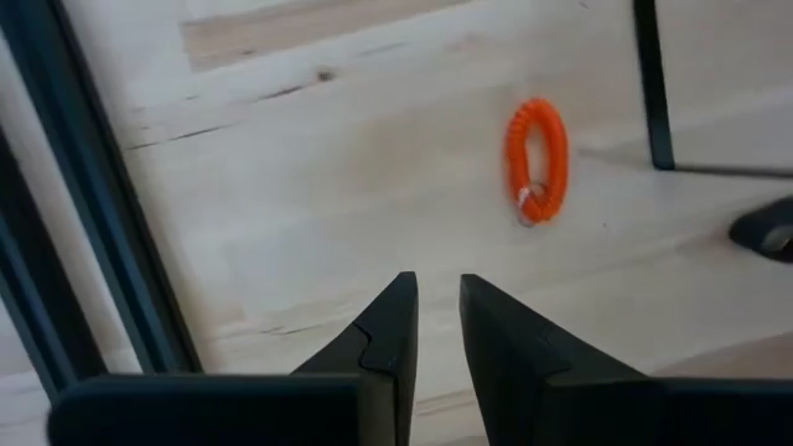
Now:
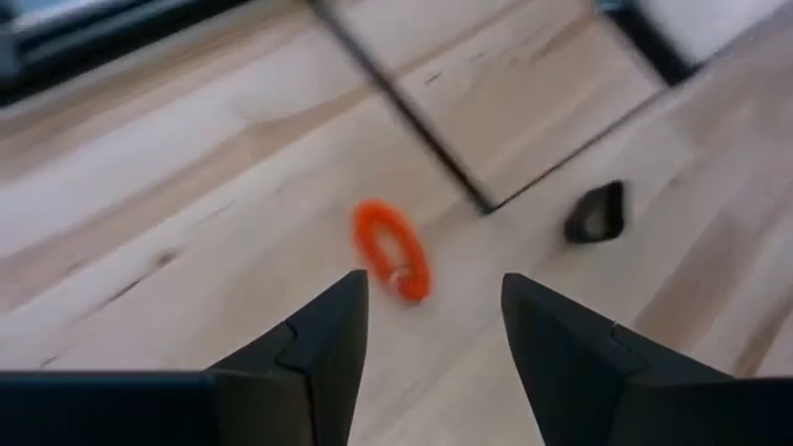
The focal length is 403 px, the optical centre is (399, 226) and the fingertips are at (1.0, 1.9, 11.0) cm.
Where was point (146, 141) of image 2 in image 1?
out of view
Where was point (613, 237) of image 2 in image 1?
[785, 262]
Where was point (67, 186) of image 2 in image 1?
out of view
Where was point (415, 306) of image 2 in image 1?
[529, 227]
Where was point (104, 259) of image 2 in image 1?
[274, 55]
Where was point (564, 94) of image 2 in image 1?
out of view
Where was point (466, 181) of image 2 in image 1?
[651, 123]
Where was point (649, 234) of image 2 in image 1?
out of view
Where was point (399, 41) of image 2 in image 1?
out of view
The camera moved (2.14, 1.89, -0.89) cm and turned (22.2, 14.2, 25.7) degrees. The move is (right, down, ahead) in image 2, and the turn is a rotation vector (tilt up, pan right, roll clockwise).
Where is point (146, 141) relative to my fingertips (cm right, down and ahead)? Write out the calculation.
In image 1: out of view, so can't triangulate
Estimated depth ≈ 21.8 cm
Right of the camera = (x − centre x) × depth ÷ focal length = (146 − 399) × 21.8 ÷ 403 = -13.7 cm
Down from the camera = (y − centre y) × depth ÷ focal length = (141 − 226) × 21.8 ÷ 403 = -4.6 cm
From the fingertips = (right, down, depth) − fingertips = (-13.7, -4.6, 21.8) − (1.0, 1.9, 11.0) = (-14.7, -6.5, 10.8) cm
Between the fingers? no
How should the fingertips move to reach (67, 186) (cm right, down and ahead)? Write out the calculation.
In image 1: out of view, so can't triangulate
Estimated depth ≈ 20.2 cm
Right of the camera ≈ -16.9 cm
Down from the camera ≈ -2.0 cm
From the fingertips = (right, down, depth) − fingertips = (-16.9, -2.0, 20.2) − (1.0, 1.9, 11.0) = (-17.9, -3.9, 9.2) cm
Between the fingers? no
